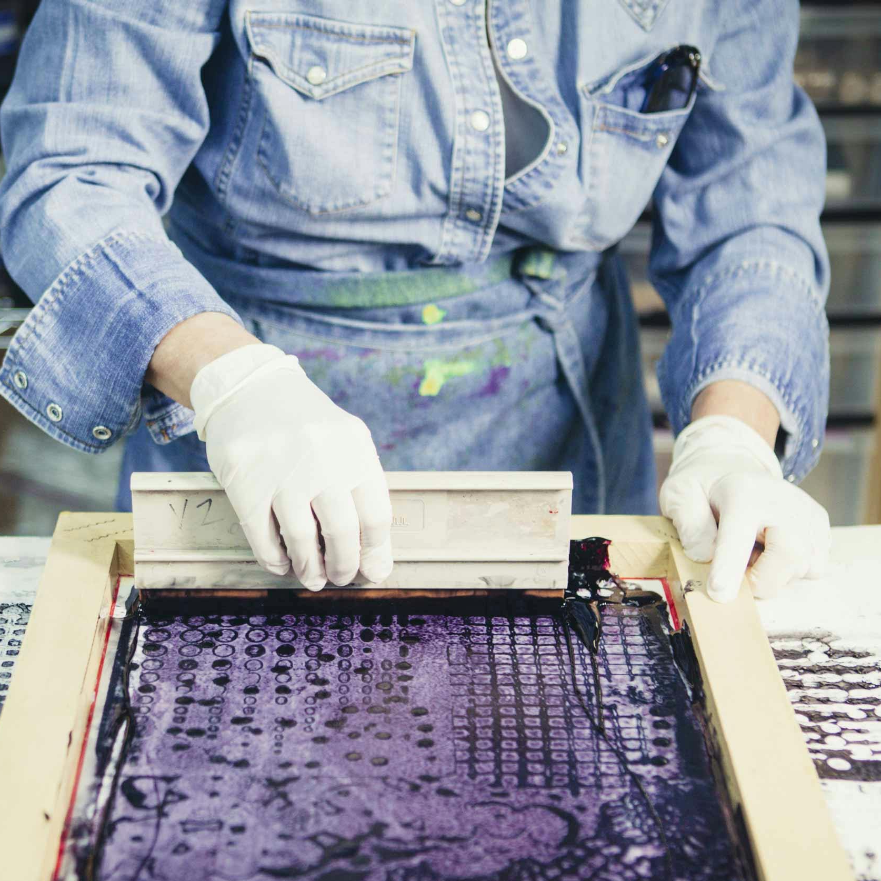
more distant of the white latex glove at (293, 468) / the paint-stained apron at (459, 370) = paint-stained apron
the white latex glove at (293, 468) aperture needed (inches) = 3.7
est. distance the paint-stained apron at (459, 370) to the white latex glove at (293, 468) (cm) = 34.4
